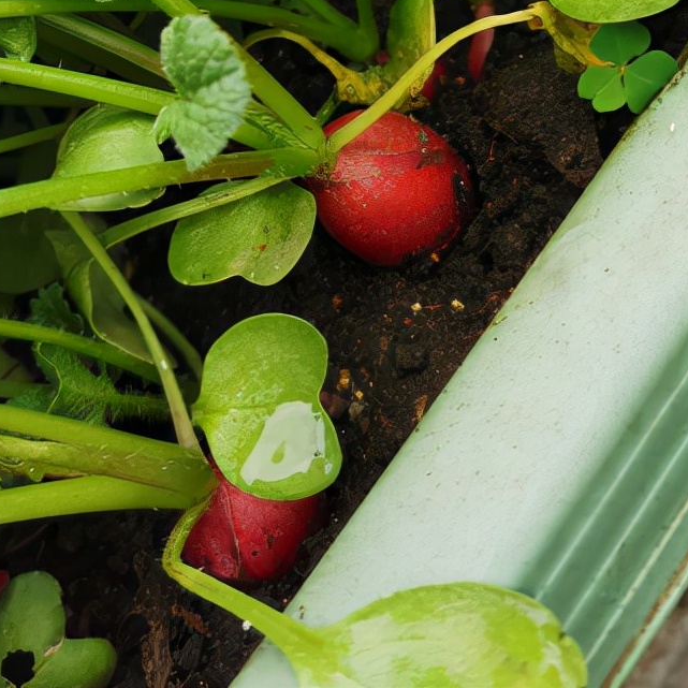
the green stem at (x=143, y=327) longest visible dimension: 4.5 centimeters
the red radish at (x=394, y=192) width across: 2.6 centimeters
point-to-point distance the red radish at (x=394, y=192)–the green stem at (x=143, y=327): 4.8 centimeters
